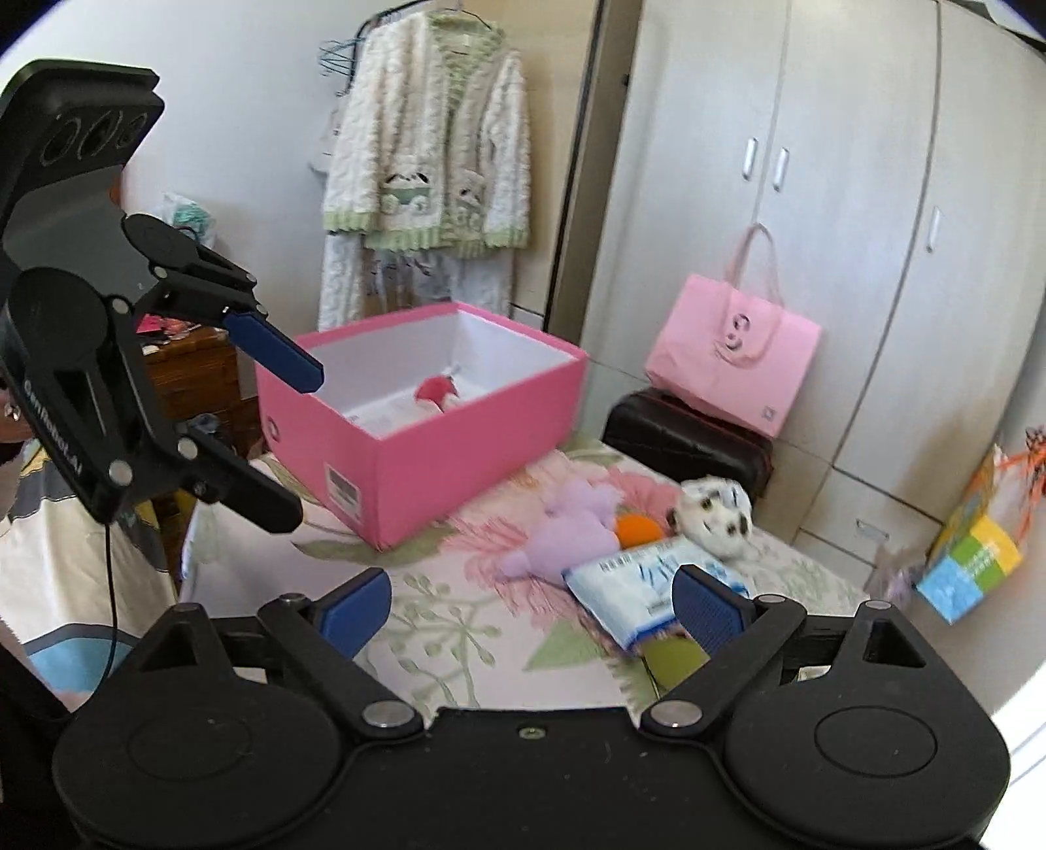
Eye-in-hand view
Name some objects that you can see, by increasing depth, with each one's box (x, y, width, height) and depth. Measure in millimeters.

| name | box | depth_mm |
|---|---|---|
| olive green object | [641, 636, 68, 56] | 298 |
| blue white packet | [564, 536, 186, 117] | 327 |
| purple plush toy | [499, 478, 124, 108] | 382 |
| orange plush toy | [615, 514, 50, 36] | 394 |
| white black plush toy | [669, 477, 83, 84] | 398 |
| pink box | [257, 303, 330, 246] | 421 |
| red toy | [414, 375, 45, 36] | 516 |
| pink tote bag | [646, 224, 174, 214] | 904 |
| white fluffy cardigan | [324, 12, 206, 244] | 948 |
| wooden drawer cabinet | [146, 328, 115, 248] | 1046 |

